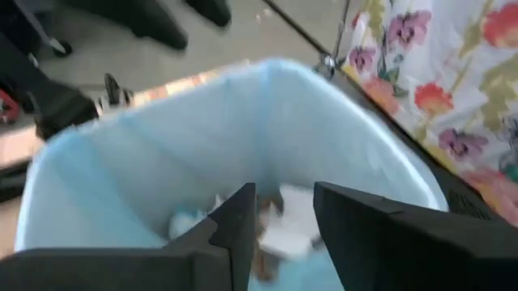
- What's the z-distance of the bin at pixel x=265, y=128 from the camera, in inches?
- It's about 10.7 inches away.
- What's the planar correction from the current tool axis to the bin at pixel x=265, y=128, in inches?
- The sideways and vertical offset from the gripper's axis to the bin at pixel x=265, y=128 is 0.2 inches left and 0.8 inches down.
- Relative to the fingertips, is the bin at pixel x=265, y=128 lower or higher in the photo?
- The bin at pixel x=265, y=128 is higher in the photo.
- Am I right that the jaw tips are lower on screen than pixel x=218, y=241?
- No.
